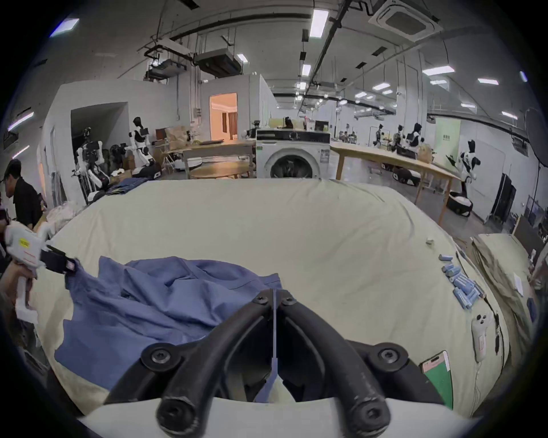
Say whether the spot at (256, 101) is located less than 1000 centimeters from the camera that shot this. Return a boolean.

True

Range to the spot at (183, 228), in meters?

0.441 meters.

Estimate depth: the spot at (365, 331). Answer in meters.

0.196 meters.

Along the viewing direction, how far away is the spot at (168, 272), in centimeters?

28.1 centimeters.

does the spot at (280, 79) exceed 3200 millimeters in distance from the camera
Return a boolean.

True

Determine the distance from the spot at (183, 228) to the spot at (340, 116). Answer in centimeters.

800.5 centimeters.

